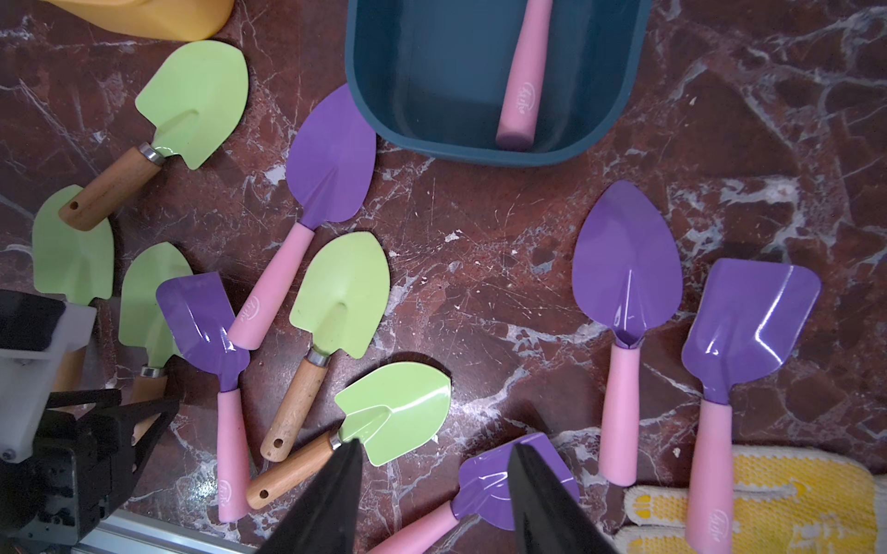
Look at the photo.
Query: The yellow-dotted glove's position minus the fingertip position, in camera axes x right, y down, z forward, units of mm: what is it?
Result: [267, 121, 140]
